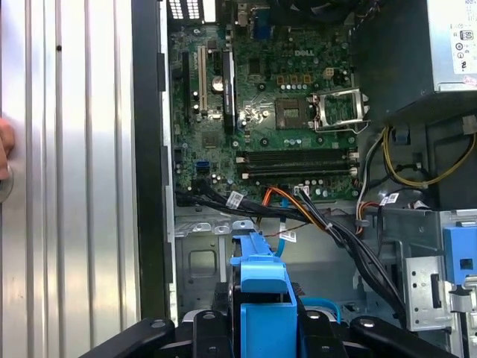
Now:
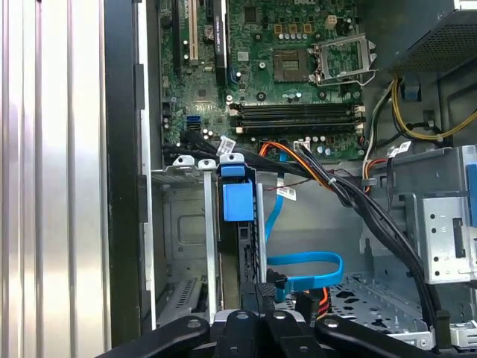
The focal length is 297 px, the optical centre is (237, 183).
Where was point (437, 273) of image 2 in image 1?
[417, 321]
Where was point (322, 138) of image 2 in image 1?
[320, 181]
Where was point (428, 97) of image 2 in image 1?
[416, 140]
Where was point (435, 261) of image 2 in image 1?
[416, 311]
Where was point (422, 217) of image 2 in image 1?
[405, 273]
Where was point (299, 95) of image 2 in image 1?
[299, 140]
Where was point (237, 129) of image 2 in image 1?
[243, 175]
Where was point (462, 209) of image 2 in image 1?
[439, 267]
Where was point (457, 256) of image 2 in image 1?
[434, 307]
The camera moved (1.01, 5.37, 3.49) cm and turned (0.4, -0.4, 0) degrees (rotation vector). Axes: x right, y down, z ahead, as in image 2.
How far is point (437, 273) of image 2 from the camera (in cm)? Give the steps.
In image 1: (417, 321)
Lens distortion: small
Without the rotation = (417, 321) rotated by (-0.4, 0.4, 0) degrees = (420, 324)
Disparity in y = 324 − 273 = 51 px
Pixels from centre = 324 − 183 = 141 px
Depth = (focal length × move down − pixels from centre × move ahead) ÷ disparity = (297 × 5.37 − 141 × 3.49) ÷ 51 = (1594.89 − 492.09) ÷ 51 = 1102.8 ÷ 51 = 21.6 cm
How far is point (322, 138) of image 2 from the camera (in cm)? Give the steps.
In image 1: (320, 181)
Lens distortion: small
Without the rotation = (320, 181) rotated by (-0.4, 0.4, 0) degrees = (322, 183)
Disparity in y = 183 − 138 = 45 px
Pixels from centre = 183 − 183 = 0 px
Depth = (focal length × move down − pixels from centre × move ahead) ÷ disparity = (297 × 5.37 − 0 × 3.49) ÷ 45 = (1594.89 − 0) ÷ 45 = 1594.89 ÷ 45 = 35.4 cm
